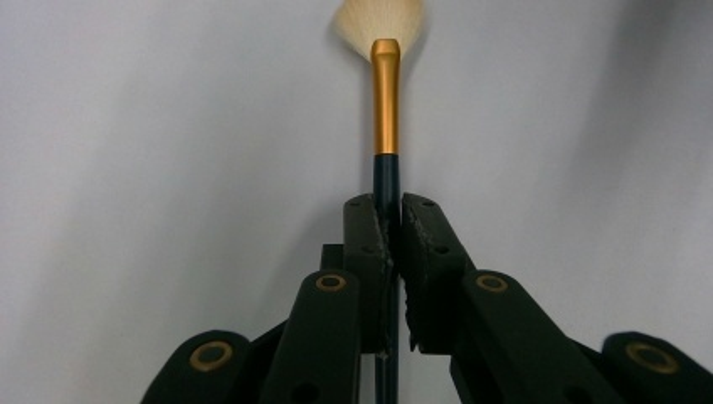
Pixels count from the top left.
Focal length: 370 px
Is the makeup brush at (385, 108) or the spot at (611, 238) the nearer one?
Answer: The makeup brush at (385, 108) is closer.
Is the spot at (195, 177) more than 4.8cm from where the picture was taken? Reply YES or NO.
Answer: YES.
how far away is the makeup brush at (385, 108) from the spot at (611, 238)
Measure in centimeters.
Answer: roughly 8.3cm
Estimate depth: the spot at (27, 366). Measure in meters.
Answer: Its depth is about 0.112m.
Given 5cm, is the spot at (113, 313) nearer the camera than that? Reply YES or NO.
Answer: NO.
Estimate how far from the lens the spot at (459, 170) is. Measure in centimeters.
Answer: About 11.5cm.
